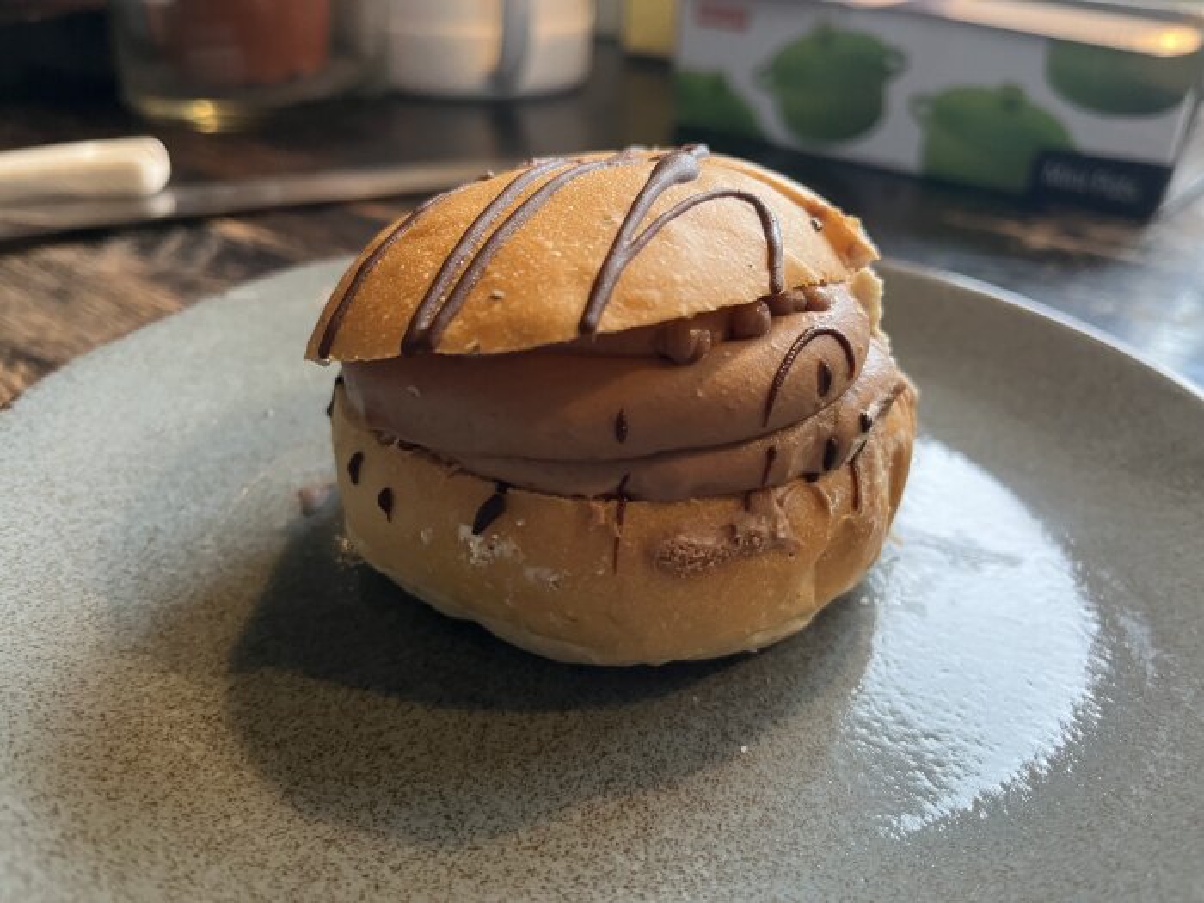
check: width of the cream-filled bun dessert at (x=618, y=403) < 0.045 m? Yes or no? no
Please report the distance between the lens and the chocolate cream filling at (x=649, y=405). I'd say 0.250 m.
Estimate the distance that separates the cream-filled bun dessert at (x=618, y=403) and the chocolate cream filling at (x=649, y=405). Close to 0.005 m.
How big is the chocolate cream filling at (x=649, y=405) along its longest side? It comes to about 0.082 m.
Where along the depth axis is the brown baked crust at (x=657, y=549), counting from the camera? About 0.256 m from the camera.
Tell me how long the golden brioche bun top at (x=575, y=257) is, end to end. I'd say 0.080 m.
At what distance from the camera does the cream-filled bun dessert at (x=618, y=403) appear? 0.250 m, roughly.
